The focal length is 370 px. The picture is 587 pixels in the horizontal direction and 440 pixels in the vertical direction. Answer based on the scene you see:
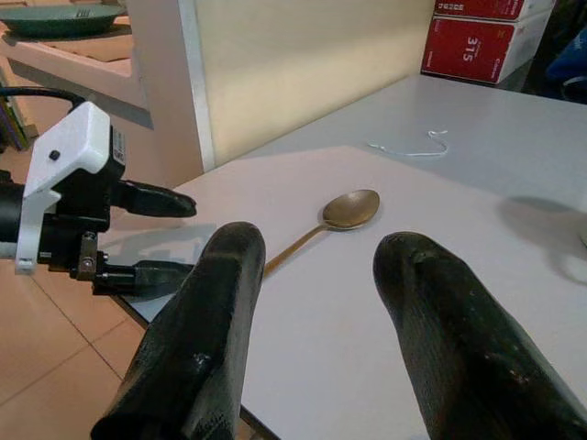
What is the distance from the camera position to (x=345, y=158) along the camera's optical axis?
0.430m

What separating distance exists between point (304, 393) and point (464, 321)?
156 mm

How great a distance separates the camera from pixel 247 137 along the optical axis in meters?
0.450

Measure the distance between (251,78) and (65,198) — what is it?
281 millimetres

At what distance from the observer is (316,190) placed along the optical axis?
367 mm

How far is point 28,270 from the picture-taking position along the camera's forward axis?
20.2 cm

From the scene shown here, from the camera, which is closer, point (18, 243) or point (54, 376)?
point (18, 243)

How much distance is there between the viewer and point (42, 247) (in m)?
0.205

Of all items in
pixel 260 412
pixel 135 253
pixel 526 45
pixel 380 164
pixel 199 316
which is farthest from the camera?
pixel 526 45

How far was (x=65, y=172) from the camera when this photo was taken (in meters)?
0.177

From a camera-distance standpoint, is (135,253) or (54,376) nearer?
(135,253)

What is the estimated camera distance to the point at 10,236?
0.640ft

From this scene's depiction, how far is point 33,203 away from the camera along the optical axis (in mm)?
185

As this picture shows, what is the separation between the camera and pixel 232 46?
1.262ft

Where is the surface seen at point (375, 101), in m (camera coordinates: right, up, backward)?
(0.134, 0.187, -0.605)

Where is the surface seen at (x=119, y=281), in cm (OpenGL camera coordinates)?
(-10.9, -4.1, -23.0)

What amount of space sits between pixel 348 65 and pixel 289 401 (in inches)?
19.86

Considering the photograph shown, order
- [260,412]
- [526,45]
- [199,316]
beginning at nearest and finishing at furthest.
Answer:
[199,316] < [260,412] < [526,45]

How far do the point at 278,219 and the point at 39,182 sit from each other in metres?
0.183

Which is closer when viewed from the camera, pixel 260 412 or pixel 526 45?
pixel 260 412

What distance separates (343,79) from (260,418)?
50.0 centimetres

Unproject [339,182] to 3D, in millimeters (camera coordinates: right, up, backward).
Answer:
(47, 34, -378)
